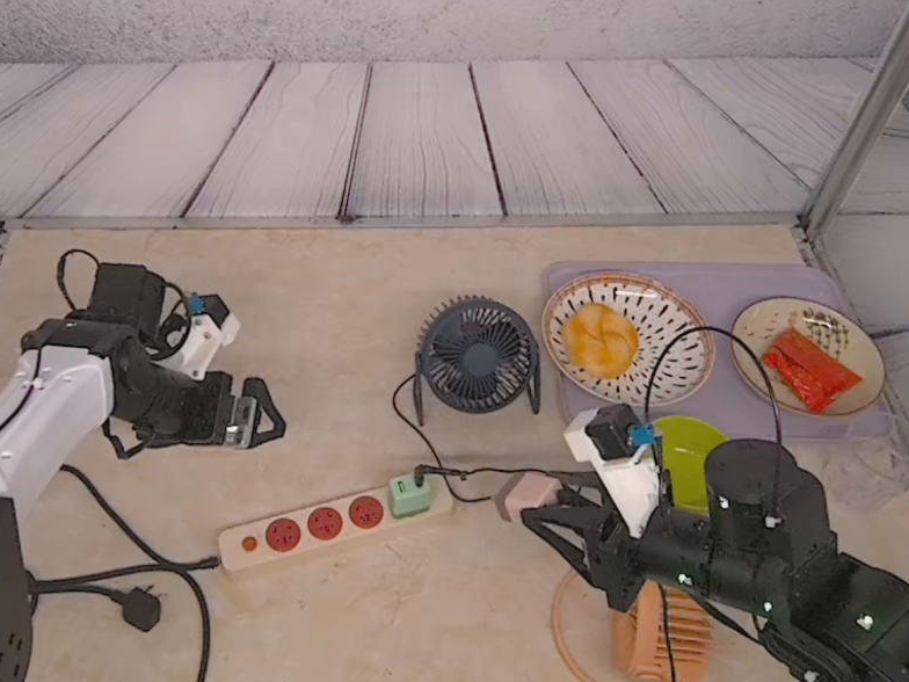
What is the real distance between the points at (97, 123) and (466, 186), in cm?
50.6
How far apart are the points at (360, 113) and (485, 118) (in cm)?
16.4
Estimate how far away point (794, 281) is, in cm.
114.9
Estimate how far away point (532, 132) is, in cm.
115.9
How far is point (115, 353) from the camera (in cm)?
65.6
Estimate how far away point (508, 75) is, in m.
1.09
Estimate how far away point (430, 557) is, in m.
0.92
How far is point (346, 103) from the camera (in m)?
1.13
